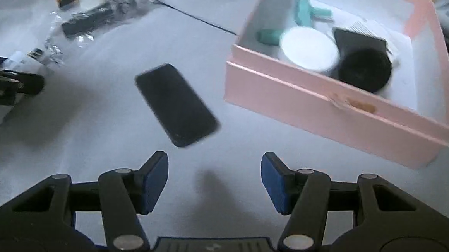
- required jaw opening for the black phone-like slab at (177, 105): 0.04 metres
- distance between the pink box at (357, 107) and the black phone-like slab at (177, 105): 0.14 metres
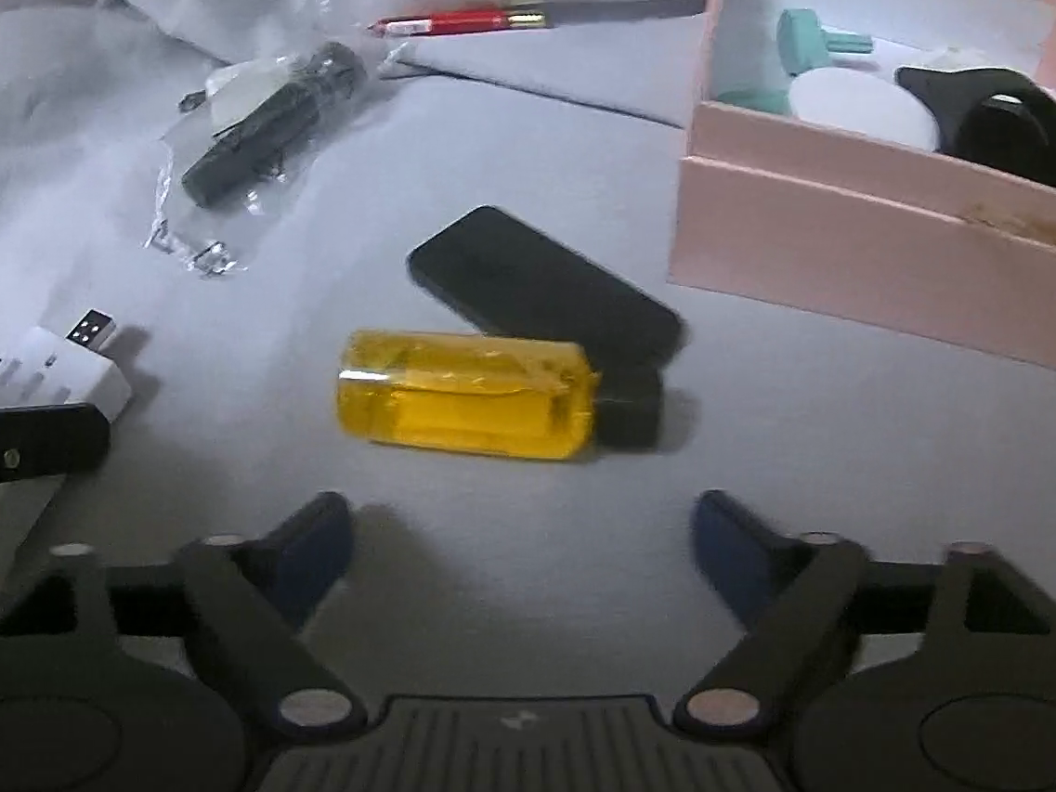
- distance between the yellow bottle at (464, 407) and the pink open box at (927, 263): 0.13 metres
